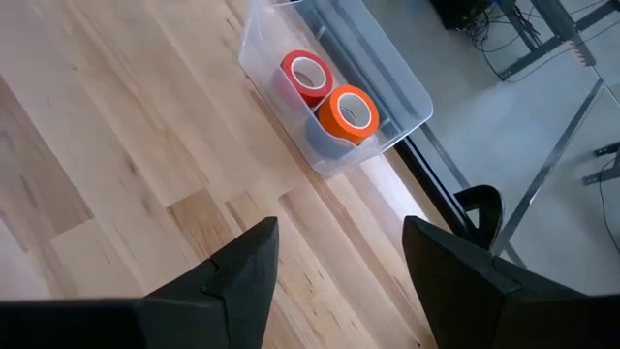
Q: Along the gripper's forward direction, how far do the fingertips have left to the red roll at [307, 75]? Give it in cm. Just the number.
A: 29.1
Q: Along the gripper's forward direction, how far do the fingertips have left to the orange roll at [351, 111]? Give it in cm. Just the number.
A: 24.6
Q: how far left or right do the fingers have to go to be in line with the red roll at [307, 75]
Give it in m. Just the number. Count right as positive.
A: -0.021
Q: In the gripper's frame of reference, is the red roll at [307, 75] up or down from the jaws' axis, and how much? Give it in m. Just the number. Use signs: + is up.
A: +0.037
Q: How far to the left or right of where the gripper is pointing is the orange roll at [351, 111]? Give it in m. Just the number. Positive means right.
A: +0.027
